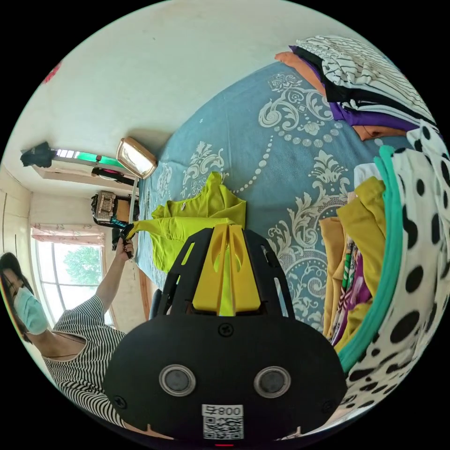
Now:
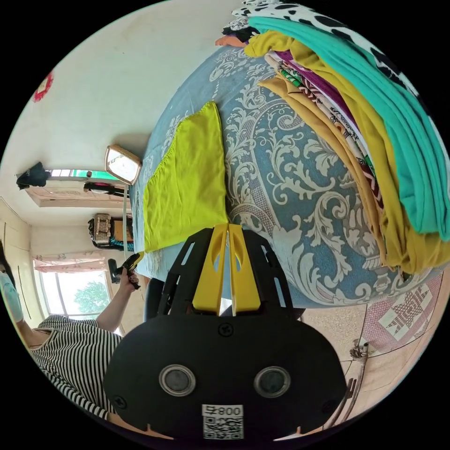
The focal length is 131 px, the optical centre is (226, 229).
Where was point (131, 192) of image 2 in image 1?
[141, 185]
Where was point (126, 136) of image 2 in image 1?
[143, 131]
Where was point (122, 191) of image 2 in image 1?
[132, 181]
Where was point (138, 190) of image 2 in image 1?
[149, 190]
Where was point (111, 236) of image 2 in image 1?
[113, 216]
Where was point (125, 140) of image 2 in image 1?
[142, 135]
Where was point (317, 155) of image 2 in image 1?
[315, 320]
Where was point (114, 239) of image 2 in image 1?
[115, 219]
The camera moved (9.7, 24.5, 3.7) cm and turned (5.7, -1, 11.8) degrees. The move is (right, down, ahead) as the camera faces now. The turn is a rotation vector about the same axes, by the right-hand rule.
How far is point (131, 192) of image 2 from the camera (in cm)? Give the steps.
Match in image 1: (141, 185)
Lens distortion: too large to triangulate
Estimated depth ≈ 111.4 cm
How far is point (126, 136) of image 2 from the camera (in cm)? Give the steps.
Match in image 1: (143, 131)
Lens distortion: too large to triangulate
Estimated depth ≈ 69.4 cm
